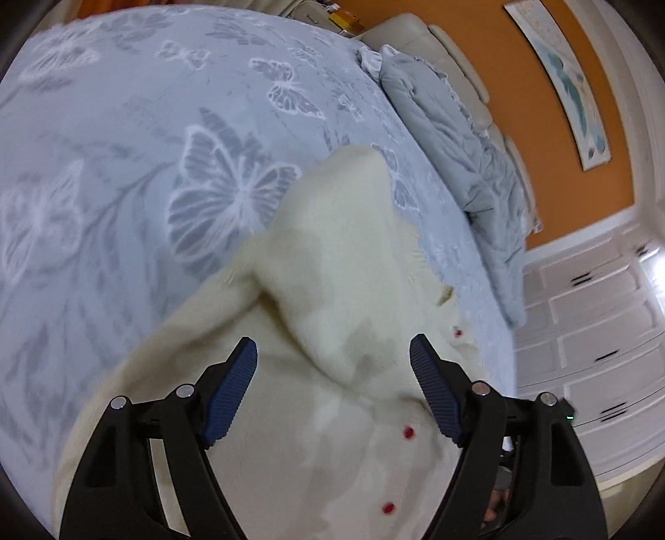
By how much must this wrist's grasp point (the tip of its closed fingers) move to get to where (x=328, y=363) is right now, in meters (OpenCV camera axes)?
(-0.002, 0.025, 0.028)

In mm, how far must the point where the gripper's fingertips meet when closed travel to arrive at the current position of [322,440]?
79

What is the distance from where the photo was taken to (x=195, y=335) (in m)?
0.11

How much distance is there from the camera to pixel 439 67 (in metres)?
1.04

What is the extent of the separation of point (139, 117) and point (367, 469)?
0.32 m

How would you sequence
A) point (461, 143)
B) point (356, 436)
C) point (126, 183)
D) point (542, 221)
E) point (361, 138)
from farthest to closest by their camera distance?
1. point (542, 221)
2. point (461, 143)
3. point (361, 138)
4. point (356, 436)
5. point (126, 183)

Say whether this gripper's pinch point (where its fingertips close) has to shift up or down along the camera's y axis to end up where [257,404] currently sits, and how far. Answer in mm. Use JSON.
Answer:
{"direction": "down", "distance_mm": 39}

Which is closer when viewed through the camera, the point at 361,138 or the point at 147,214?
the point at 147,214

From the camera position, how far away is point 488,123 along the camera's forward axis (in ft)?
3.99

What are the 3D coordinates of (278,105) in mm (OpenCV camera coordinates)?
(-60, -186, 241)

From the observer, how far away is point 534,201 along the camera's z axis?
4.989 feet

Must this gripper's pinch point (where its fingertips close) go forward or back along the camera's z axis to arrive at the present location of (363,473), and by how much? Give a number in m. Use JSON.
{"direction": "forward", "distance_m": 0.023}

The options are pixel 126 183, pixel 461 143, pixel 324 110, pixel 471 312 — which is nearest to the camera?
pixel 126 183

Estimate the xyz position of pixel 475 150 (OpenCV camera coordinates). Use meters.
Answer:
(0.726, -0.606, 1.044)

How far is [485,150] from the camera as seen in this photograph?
1.14 metres

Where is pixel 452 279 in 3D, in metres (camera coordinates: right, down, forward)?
(0.252, 0.018, 0.492)

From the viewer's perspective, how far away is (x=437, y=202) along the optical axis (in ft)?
2.01

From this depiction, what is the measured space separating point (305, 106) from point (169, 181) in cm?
22.8

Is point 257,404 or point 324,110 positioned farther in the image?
point 324,110

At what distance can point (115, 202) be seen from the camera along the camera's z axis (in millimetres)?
102

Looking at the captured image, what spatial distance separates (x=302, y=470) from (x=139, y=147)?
0.23 metres

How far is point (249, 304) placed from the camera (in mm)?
138

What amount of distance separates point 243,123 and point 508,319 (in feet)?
4.36

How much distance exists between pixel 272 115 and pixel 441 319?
34.7 cm

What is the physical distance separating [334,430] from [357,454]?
33mm

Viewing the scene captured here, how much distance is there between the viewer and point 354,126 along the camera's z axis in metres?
0.37
